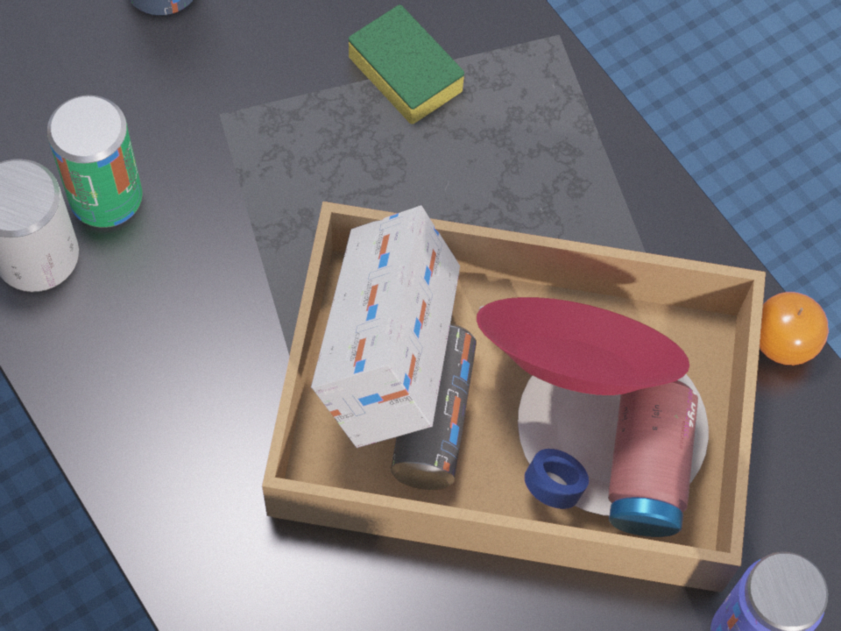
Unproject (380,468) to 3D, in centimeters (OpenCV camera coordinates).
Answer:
(-3.3, 12.8, 140.6)

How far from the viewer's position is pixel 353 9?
1.606m

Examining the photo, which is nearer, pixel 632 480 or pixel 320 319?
pixel 632 480

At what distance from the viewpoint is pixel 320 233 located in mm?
1417

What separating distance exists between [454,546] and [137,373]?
1.020 feet

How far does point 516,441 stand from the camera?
1.420 meters

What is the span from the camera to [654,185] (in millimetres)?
1535

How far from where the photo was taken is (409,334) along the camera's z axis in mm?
1317

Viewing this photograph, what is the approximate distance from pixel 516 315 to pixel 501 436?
0.348ft

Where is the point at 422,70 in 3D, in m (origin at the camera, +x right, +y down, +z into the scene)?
(0.002, -0.225, 1.541)

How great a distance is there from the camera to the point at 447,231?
1.424m

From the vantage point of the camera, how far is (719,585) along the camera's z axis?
1.358 metres

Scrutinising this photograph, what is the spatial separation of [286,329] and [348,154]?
7.28 inches

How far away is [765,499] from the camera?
4.622ft

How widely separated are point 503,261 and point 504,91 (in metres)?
0.200

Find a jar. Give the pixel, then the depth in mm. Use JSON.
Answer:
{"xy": [775, 597], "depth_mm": 1230}
